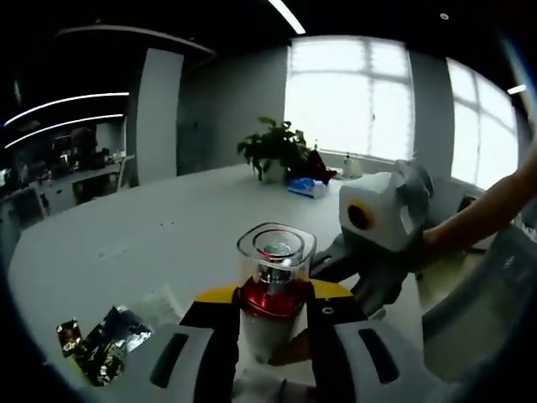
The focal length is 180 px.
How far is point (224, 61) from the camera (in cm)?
235.6
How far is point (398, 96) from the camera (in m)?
1.527
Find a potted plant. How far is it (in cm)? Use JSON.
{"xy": [277, 151], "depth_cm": 82.6}
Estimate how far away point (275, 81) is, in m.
2.165
